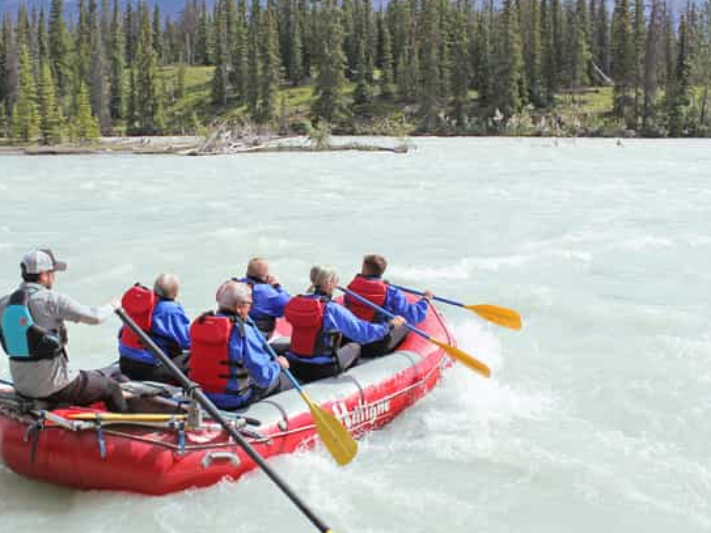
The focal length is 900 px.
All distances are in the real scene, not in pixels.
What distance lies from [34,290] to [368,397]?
299 centimetres

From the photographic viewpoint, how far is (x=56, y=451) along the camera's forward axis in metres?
6.18

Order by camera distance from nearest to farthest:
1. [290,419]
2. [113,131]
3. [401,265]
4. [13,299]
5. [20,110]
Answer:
[13,299]
[290,419]
[401,265]
[20,110]
[113,131]

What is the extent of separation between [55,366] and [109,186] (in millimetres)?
23996

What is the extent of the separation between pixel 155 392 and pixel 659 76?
223 feet

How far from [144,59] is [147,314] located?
70847 millimetres

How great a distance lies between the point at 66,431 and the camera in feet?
20.3

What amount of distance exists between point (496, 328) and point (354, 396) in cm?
462

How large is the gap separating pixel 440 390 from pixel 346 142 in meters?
40.2

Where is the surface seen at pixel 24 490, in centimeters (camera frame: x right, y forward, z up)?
(-248, 659, -168)

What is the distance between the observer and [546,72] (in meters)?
72.0

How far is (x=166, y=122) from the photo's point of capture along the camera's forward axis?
74160 mm

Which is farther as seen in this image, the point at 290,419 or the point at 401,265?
the point at 401,265

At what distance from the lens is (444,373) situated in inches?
349

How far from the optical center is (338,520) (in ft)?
20.9

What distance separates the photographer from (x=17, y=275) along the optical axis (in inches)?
582

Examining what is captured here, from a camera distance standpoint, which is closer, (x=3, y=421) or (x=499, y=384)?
(x=3, y=421)

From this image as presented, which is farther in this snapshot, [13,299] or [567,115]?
[567,115]

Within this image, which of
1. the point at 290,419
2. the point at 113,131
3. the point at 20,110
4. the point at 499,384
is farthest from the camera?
the point at 113,131

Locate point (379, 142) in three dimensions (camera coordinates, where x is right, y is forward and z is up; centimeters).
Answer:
(127, 4892, 676)

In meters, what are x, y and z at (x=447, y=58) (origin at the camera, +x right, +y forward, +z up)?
(7.06, 69.94, 16.09)

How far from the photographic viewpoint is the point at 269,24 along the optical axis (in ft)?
239

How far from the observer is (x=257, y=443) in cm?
653
